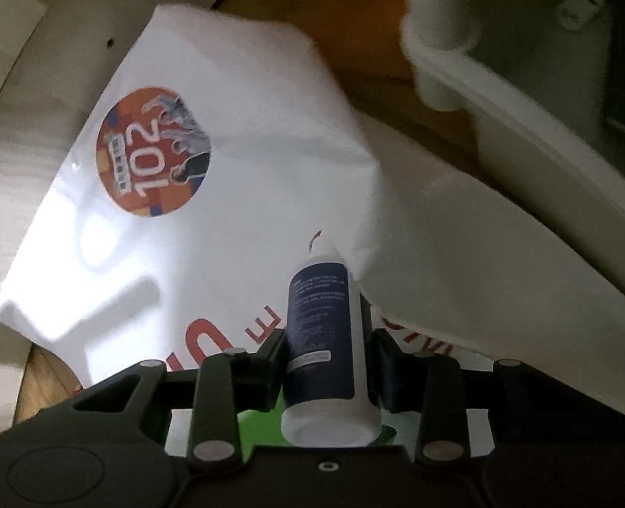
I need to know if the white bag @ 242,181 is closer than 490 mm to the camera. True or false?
true
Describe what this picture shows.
A black gripper holds a white bottle with a dark blue label above a white bag or sheet that has red lettering and a round orange sticker.
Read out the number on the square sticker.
The sticker is round rather than square, and the number on it is 102.
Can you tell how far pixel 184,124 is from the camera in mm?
About 219 mm.
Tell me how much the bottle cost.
Can't tell from the photo.
